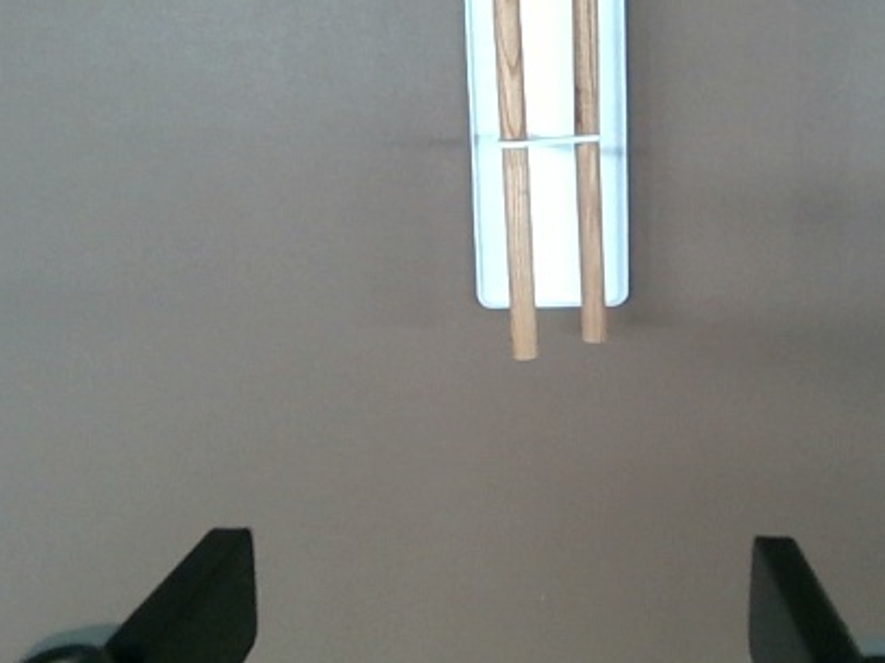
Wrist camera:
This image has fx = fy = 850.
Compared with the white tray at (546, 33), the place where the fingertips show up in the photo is lower.
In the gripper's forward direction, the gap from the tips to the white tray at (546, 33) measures 16.1 in.
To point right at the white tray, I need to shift 0.1 in right and 7.1 in up.
